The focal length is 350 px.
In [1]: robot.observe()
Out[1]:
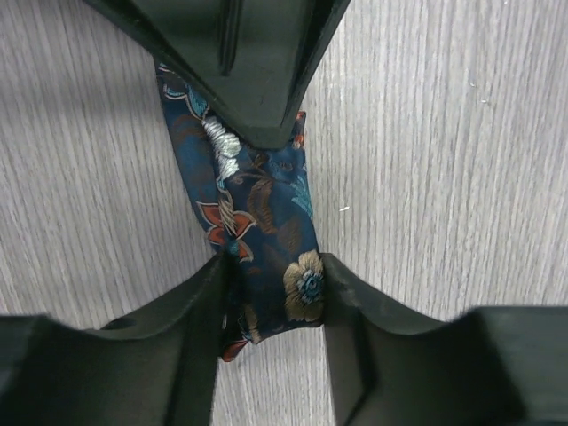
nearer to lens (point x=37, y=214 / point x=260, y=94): point x=260, y=94
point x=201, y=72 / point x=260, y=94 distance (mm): 18
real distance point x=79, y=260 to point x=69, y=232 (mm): 13
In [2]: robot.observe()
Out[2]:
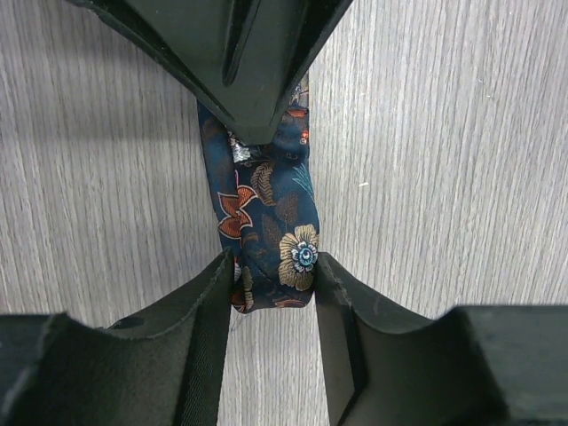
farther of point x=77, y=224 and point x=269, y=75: point x=77, y=224
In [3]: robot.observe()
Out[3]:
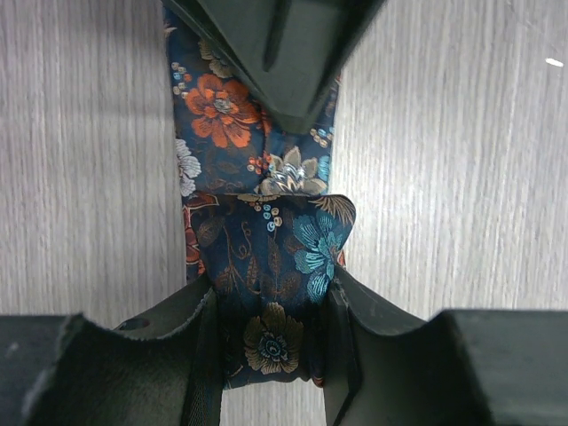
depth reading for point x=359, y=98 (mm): 164
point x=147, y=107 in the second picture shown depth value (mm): 151
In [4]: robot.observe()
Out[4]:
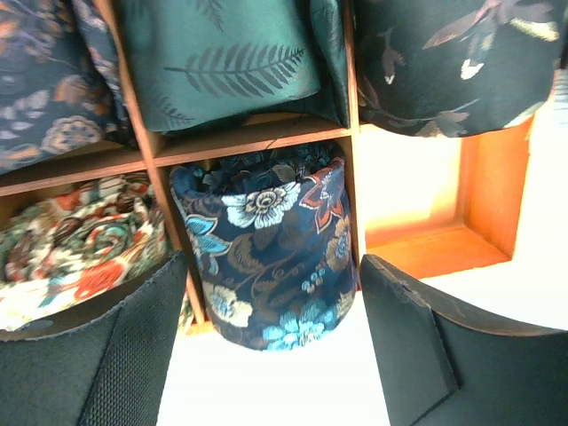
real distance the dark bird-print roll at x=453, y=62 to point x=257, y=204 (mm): 75
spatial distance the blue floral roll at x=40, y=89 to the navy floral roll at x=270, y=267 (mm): 97
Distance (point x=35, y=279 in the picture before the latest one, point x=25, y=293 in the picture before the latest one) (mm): 8
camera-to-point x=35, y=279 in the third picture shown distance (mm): 162
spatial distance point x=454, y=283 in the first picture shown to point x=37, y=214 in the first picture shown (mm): 188
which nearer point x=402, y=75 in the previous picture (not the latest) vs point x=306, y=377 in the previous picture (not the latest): point x=306, y=377 in the previous picture (not the latest)
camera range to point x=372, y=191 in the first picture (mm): 147
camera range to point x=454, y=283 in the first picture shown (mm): 163
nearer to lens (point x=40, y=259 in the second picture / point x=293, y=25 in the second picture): point x=293, y=25 in the second picture
